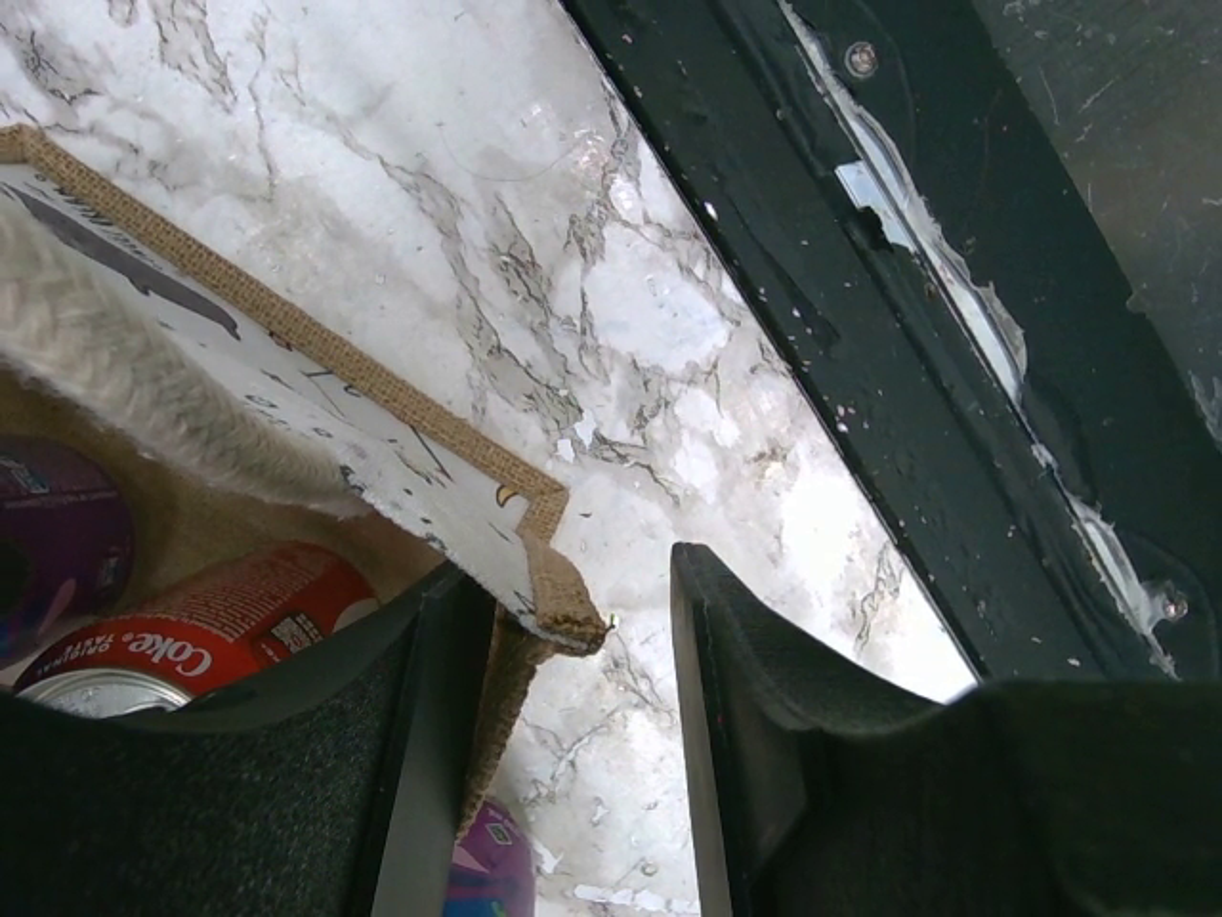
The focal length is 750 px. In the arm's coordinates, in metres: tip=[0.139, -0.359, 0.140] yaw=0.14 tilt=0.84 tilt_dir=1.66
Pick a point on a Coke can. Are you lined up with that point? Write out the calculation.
Coke can: at (182, 640)
Spot straight below the gripper: (577, 508)
Offset right in the image ≈ -0.088 m
Offset up in the image ≈ -0.020 m
Image right, in the arm's axes = (cos(yaw), sin(yaw)) = (cos(0.14), sin(0.14)) = (0.990, 0.140)
Image up, in the arm's axes = (-sin(yaw), cos(yaw)) = (-0.140, 0.990)
Move = offset right × image right + offset up × image up = -0.088 × (0.990, 0.140) + (-0.020) × (-0.140, 0.990) = (-0.084, -0.032) m
Target = tip + move = (0.139, -0.359) + (-0.084, -0.032) = (0.055, -0.391) m
Length of the move = √((-0.084)² + (-0.032)²) = 0.090 m
Lined up (within 0.02 m)? 0.090 ≥ 0.02, so no
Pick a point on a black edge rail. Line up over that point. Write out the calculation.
Black edge rail: at (917, 287)
Spot straight below the gripper: (577, 508)
Offset right in the image ≈ 0.127 m
Offset up in the image ≈ 0.081 m
Image right, in the arm's axes = (cos(yaw), sin(yaw)) = (cos(0.14), sin(0.14)) = (0.990, 0.140)
Image up, in the arm's axes = (-sin(yaw), cos(yaw)) = (-0.140, 0.990)
Move = offset right × image right + offset up × image up = 0.127 × (0.990, 0.140) + 0.081 × (-0.140, 0.990) = (0.114, 0.098) m
Target = tip + move = (0.139, -0.359) + (0.114, 0.098) = (0.253, -0.261) m
Length of the move = √(0.114² + 0.098²) = 0.150 m
Already lined up (within 0.02 m)? 0.150 ≥ 0.02, so no
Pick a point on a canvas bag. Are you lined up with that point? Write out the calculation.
Canvas bag: at (382, 411)
Spot straight below the gripper: (577, 508)
Offset right in the image ≈ -0.066 m
Offset up in the image ≈ 0.035 m
Image right, in the arm's axes = (cos(yaw), sin(yaw)) = (cos(0.14), sin(0.14)) = (0.990, 0.140)
Image up, in the arm's axes = (-sin(yaw), cos(yaw)) = (-0.140, 0.990)
Move = offset right × image right + offset up × image up = -0.066 × (0.990, 0.140) + 0.035 × (-0.140, 0.990) = (-0.070, 0.025) m
Target = tip + move = (0.139, -0.359) + (-0.070, 0.025) = (0.069, -0.334) m
Length of the move = √((-0.070)² + 0.025²) = 0.074 m
Lined up (within 0.02 m)? 0.074 ≥ 0.02, so no
